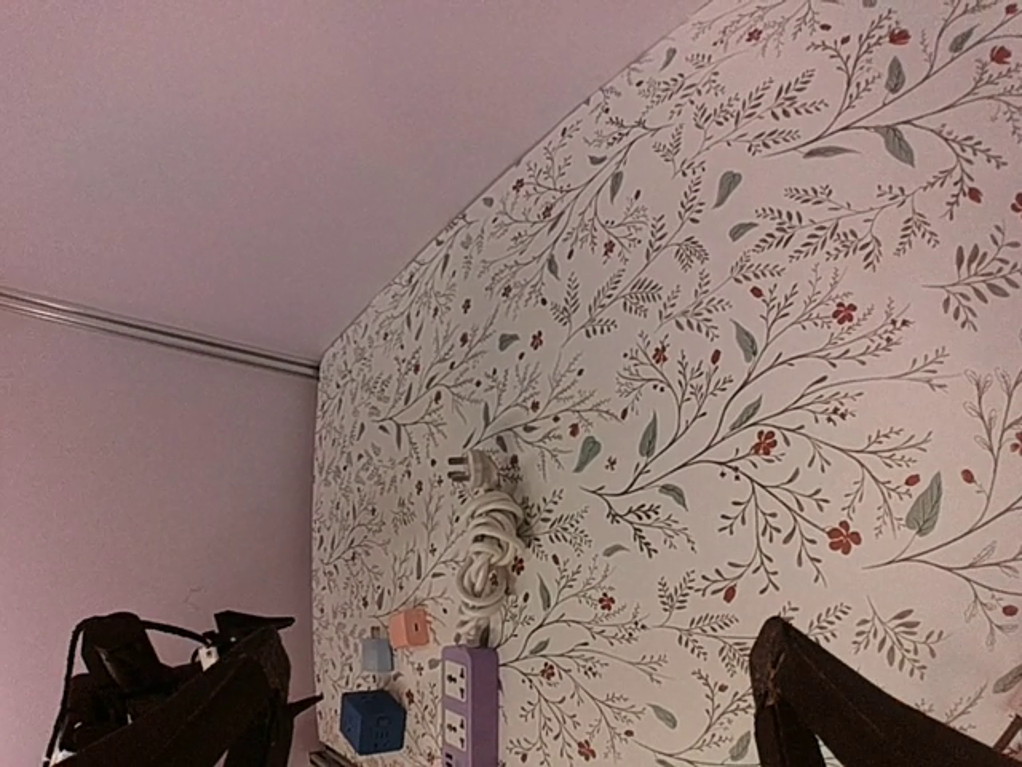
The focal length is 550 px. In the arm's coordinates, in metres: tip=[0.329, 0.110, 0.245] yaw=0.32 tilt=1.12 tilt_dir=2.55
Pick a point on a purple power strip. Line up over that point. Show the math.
Purple power strip: at (470, 667)
Spot straight below the gripper: (874, 573)
Gap right in the image ≈ -0.328 m
Gap up in the image ≈ -0.063 m
Image right, in the arm's axes = (cos(yaw), sin(yaw)) = (cos(0.32), sin(0.32)) = (0.949, 0.315)
Image up, in the arm's axes = (-sin(yaw), cos(yaw)) = (-0.315, 0.949)
Move = gap right × image right + gap up × image up = -0.328 × (0.949, 0.315) + (-0.063) × (-0.315, 0.949) = (-0.291, -0.163) m
New position = tip + move = (0.329, 0.110) + (-0.291, -0.163) = (0.038, -0.053) m
Length of the move = √((-0.291)² + (-0.163)²) = 0.334 m
Lined up to begin with (within 0.02 m)? 0.334 ≥ 0.02, so no
